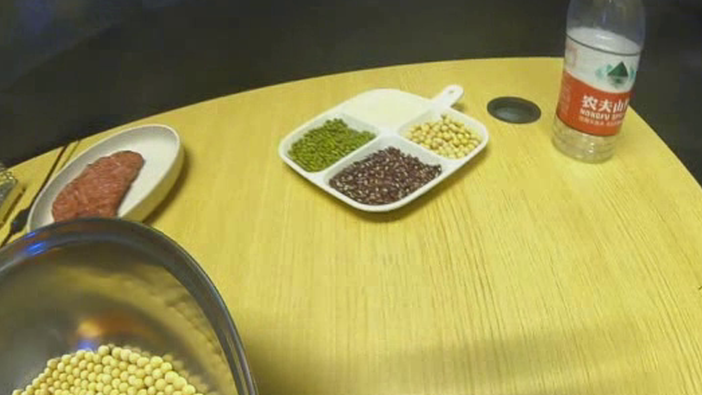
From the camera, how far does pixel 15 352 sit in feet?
0.628

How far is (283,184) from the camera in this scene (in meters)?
0.387

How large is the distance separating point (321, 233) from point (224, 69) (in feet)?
1.179

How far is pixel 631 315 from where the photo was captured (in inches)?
8.84

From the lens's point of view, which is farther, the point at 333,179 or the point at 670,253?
the point at 333,179

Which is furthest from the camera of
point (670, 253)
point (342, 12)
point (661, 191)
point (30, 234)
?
point (342, 12)

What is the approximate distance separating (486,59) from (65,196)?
22.12 inches

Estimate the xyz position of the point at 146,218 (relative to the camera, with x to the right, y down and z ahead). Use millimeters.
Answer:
(-204, 16, 399)

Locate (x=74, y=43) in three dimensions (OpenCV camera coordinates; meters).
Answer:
(-0.387, -0.281, 0.495)

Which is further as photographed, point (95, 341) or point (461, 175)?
point (461, 175)

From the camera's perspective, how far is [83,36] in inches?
19.29

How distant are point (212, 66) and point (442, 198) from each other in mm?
397

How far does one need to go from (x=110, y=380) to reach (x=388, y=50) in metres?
0.519

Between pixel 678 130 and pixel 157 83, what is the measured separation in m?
0.765

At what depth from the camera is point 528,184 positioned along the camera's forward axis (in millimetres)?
332

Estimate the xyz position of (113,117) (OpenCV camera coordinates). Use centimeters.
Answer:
(-36.4, -16.1, 59.3)

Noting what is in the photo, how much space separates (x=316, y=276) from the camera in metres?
0.297

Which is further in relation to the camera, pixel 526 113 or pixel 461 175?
pixel 526 113

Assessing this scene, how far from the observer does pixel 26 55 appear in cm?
49.0

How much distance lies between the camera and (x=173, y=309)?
176mm

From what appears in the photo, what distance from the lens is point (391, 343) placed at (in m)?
0.244

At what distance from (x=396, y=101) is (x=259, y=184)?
170 millimetres

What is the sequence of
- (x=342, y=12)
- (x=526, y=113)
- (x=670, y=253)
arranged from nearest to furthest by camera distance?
(x=670, y=253) < (x=526, y=113) < (x=342, y=12)
